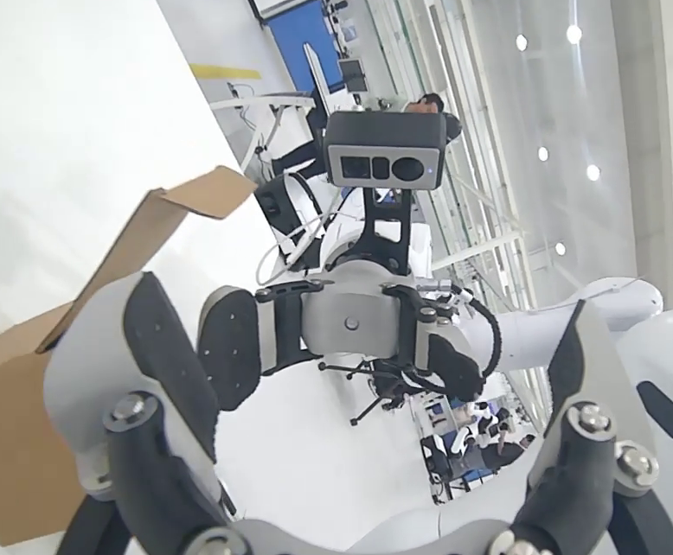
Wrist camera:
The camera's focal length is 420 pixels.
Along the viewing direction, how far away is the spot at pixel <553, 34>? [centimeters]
roughly 508.5 centimeters
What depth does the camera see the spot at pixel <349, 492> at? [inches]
roughly 100.4 inches
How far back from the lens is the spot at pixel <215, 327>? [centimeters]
roughly 19.3 centimeters
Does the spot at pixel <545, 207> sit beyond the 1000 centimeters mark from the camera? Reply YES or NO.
NO
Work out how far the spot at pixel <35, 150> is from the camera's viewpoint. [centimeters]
roughly 30.9 centimeters
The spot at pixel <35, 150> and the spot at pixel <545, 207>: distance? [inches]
roughly 280.0 inches
